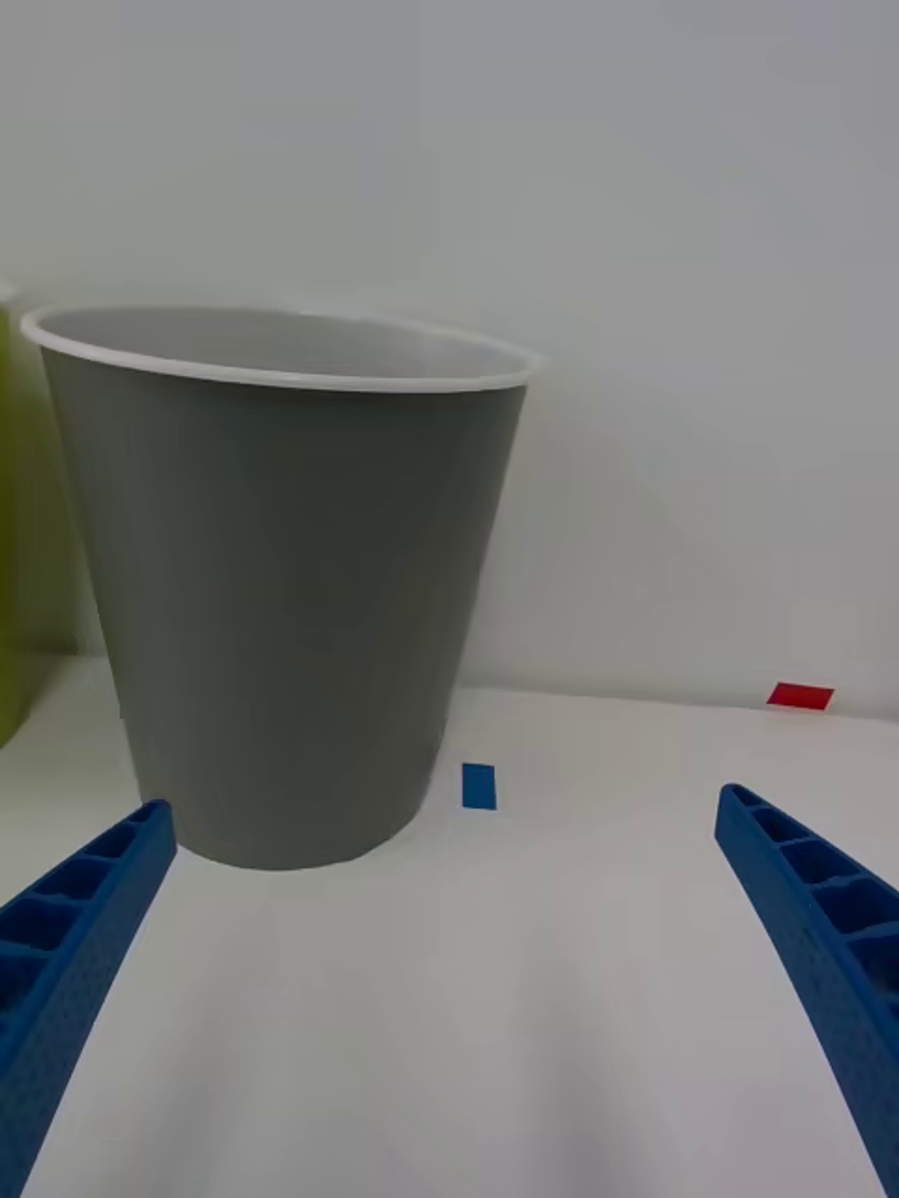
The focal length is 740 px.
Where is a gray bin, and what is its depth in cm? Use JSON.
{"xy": [285, 571], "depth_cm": 26.4}
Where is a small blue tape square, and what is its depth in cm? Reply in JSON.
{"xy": [478, 788], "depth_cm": 41.2}
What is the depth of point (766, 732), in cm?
49.6
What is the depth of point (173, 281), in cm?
38.1
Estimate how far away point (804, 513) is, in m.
0.46
